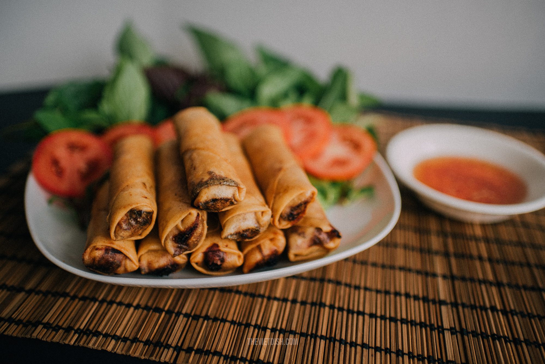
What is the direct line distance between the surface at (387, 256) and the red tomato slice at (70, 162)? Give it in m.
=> 0.234 m
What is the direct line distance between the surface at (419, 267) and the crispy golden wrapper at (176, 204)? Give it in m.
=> 0.161 m
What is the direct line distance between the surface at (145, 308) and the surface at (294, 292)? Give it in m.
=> 0.087 m
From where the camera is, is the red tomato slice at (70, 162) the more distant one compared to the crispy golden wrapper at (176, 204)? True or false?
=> True
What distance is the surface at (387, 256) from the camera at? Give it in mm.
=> 235 mm
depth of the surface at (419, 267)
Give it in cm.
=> 22.8 cm
